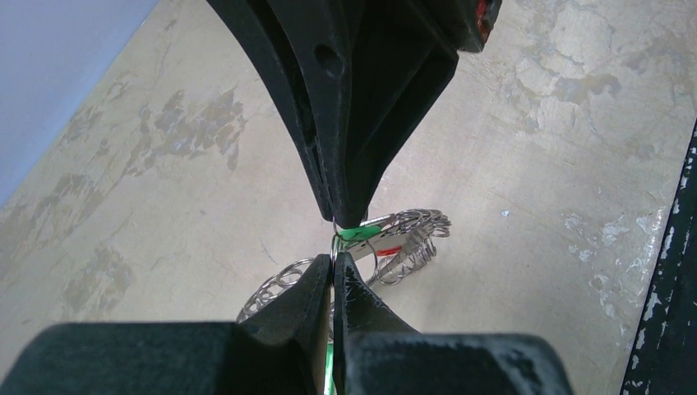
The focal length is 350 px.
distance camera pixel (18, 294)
About 406 mm.
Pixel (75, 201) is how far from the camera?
About 439 mm.
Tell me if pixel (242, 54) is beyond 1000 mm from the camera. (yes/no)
No.
